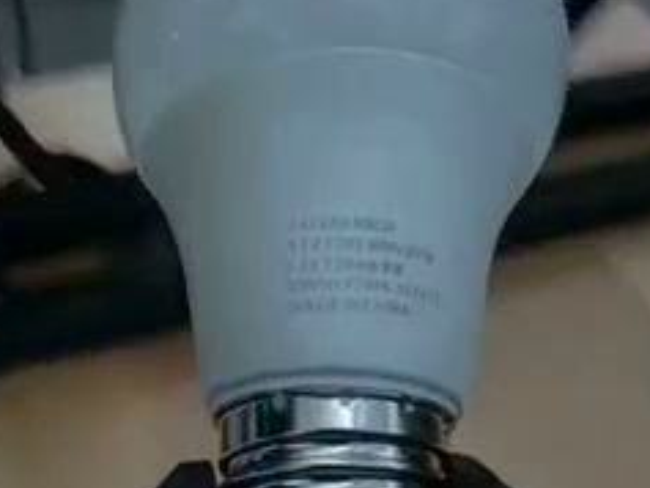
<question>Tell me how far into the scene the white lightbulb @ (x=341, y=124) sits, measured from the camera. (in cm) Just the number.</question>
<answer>9.8</answer>
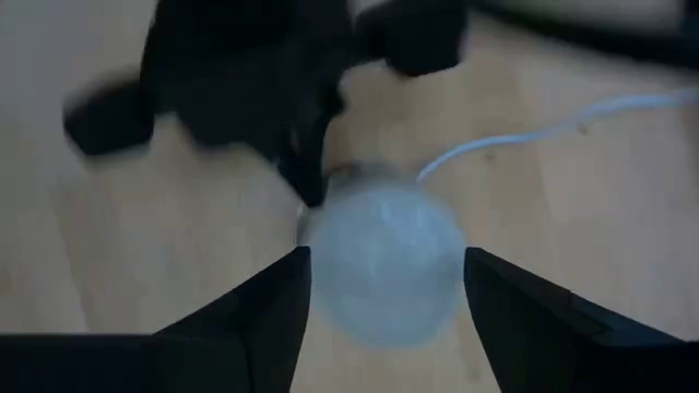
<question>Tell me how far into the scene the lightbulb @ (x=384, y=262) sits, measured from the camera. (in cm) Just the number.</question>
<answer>12.3</answer>
